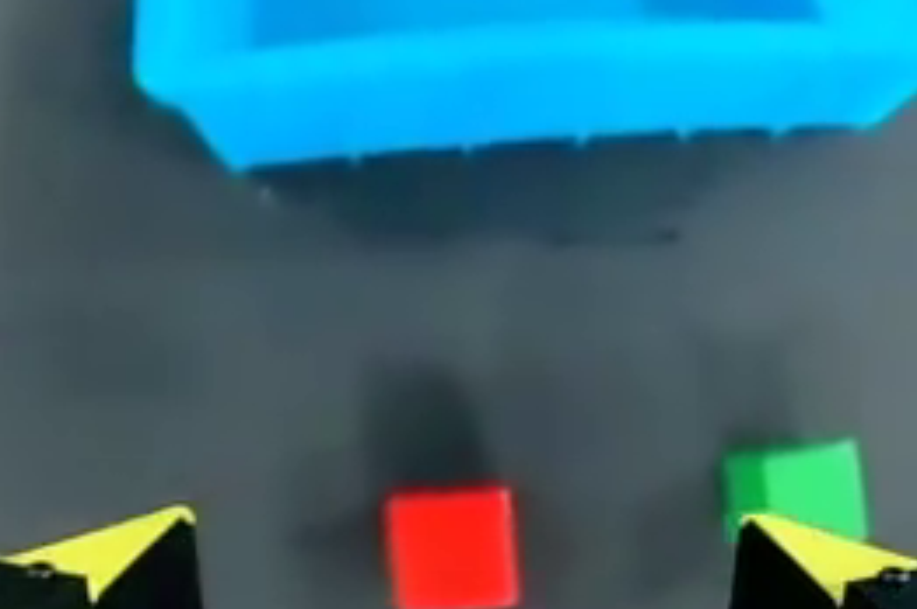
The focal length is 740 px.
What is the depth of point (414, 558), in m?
0.171
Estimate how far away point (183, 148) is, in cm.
22.3
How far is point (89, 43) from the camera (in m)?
0.232
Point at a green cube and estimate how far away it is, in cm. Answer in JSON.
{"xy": [792, 491], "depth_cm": 17.7}
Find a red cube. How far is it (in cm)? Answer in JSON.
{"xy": [453, 544], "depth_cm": 17.2}
